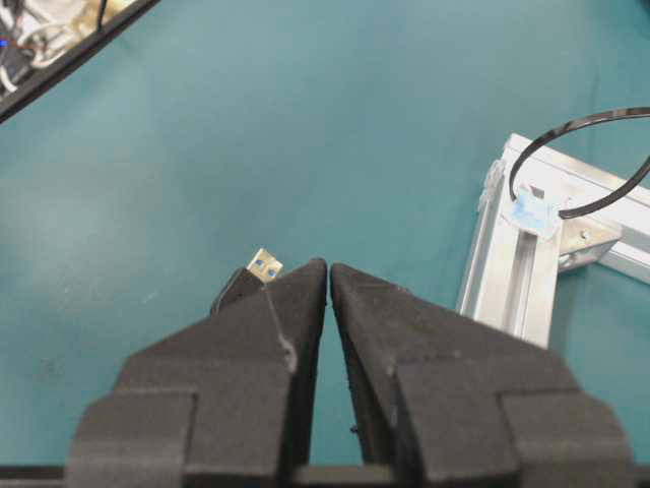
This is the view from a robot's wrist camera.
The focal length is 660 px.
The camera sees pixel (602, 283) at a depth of 30.0 centimeters.
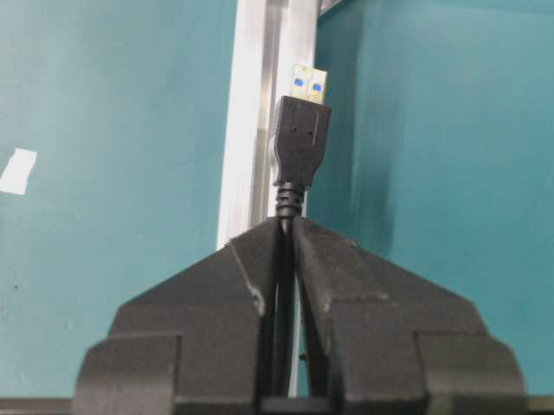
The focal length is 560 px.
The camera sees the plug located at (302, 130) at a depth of 15.6 centimeters.
